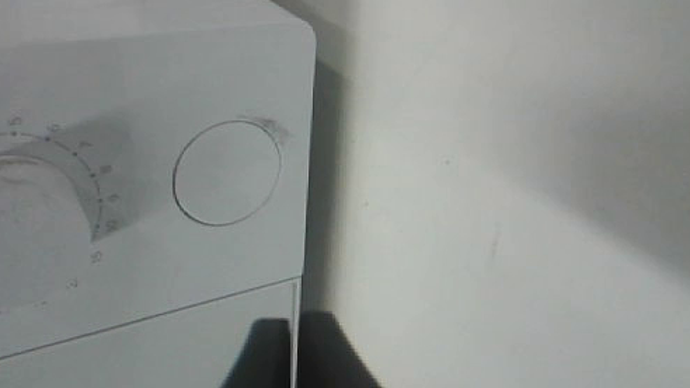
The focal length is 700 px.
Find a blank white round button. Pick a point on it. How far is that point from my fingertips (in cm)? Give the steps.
Where the fingertips would meet: pixel (280, 366), depth ≈ 12.0 cm
Blank white round button: pixel (230, 164), depth ≈ 21.3 cm
Forward = object depth - fingertip depth = 21.3 - 12.0 = 9.3 cm
Right of the fingertips ≈ -1.5 cm
Down from the fingertips ≈ -3.7 cm
Distance = √(forward² + right² + down²) = √(9.3² + (-1.5)² + (-3.7)²) = 10.1 cm
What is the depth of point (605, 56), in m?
0.14
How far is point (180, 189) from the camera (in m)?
0.21
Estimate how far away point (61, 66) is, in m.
0.18
